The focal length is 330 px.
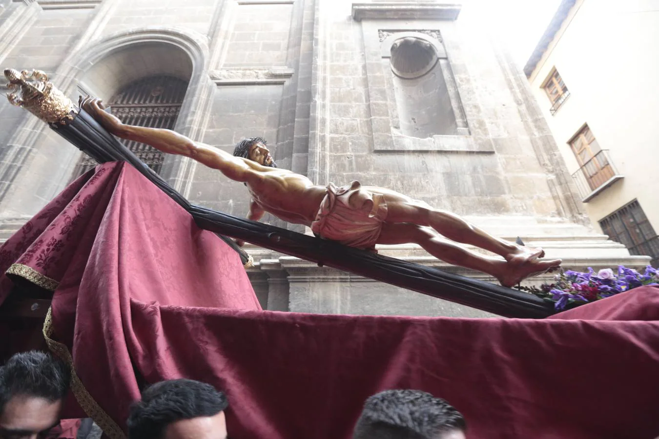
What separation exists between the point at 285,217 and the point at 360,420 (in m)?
1.55

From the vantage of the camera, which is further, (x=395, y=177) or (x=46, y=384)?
(x=395, y=177)

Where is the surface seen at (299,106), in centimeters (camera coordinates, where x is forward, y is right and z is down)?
(543, -49, -188)

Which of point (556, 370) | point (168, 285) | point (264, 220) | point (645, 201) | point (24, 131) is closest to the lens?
point (556, 370)

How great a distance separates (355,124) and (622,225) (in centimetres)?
964

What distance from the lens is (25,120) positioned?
226 inches

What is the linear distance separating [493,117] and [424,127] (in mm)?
1101

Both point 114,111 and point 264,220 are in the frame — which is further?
point 114,111

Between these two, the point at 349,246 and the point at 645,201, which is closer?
the point at 349,246

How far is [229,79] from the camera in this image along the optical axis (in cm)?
603

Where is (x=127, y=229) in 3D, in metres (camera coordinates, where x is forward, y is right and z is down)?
(1.65, -1.02, 0.05)

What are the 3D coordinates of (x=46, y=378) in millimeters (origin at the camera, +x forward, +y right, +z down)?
(1203, -1045, 586)

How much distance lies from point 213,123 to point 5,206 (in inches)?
129

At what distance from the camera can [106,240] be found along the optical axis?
1.54 metres

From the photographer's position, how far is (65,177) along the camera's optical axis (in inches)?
225

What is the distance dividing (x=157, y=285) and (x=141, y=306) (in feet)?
1.04

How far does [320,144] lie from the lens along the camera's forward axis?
4879mm

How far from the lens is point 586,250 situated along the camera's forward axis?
3.67 meters

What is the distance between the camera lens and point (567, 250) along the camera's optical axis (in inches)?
144

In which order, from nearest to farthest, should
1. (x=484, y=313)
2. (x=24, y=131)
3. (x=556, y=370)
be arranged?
1. (x=556, y=370)
2. (x=484, y=313)
3. (x=24, y=131)

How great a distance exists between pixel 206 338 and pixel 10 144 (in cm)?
656

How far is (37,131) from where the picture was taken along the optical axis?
5.64 metres

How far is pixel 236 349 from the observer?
1.28 meters
